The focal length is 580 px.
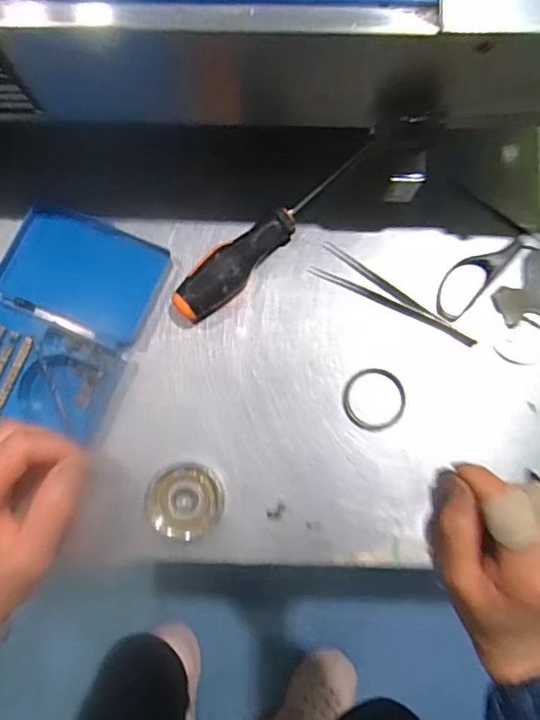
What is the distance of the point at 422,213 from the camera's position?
409 millimetres

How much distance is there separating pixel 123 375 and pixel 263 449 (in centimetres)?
10.7

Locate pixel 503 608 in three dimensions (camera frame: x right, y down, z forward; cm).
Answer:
(13.3, 14.1, 32.7)

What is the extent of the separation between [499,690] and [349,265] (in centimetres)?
28.8

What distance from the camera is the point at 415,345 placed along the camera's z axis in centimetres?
39.0

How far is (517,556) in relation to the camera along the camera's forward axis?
0.318 meters

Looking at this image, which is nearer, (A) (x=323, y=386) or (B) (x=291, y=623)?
(A) (x=323, y=386)

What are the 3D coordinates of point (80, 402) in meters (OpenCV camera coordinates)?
(-0.126, 0.028, 0.383)

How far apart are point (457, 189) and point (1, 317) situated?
327 mm

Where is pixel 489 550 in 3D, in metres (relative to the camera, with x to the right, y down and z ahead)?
(0.128, 0.110, 0.334)

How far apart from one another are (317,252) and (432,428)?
0.145 metres

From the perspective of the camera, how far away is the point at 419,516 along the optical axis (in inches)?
14.63

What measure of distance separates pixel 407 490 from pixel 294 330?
130 mm

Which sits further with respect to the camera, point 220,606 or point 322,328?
point 220,606

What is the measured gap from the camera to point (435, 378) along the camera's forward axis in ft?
1.263

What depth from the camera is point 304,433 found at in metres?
0.385

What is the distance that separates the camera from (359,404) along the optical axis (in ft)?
1.268

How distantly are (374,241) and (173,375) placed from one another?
0.556 feet

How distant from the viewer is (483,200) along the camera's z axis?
41.4 centimetres

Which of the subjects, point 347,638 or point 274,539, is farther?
point 347,638

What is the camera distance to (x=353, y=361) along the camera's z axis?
0.392 meters
